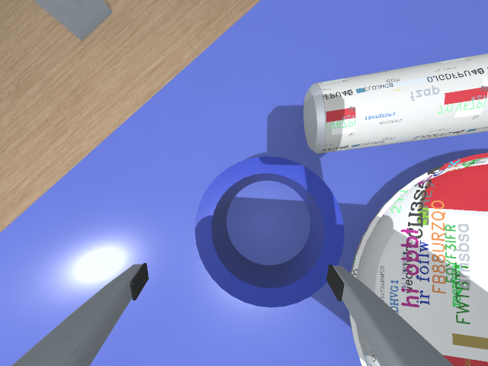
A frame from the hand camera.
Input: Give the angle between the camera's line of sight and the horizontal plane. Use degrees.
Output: 81°.
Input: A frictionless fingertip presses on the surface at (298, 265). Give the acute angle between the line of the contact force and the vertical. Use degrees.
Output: 90°.
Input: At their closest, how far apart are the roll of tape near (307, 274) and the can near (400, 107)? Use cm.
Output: 2.0 centimeters.
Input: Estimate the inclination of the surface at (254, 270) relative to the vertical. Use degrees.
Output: 0°.
